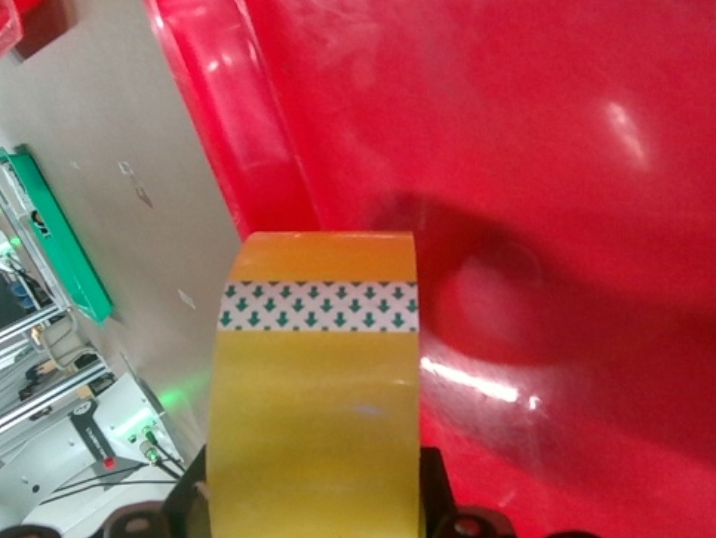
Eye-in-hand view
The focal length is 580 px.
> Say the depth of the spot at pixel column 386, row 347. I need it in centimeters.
13.3cm
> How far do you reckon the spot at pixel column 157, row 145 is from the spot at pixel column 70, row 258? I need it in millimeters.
656mm
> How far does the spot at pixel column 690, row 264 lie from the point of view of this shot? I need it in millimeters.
133mm
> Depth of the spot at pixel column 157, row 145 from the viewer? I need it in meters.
0.392m
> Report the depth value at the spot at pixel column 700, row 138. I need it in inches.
4.6in
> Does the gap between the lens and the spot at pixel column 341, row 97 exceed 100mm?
yep
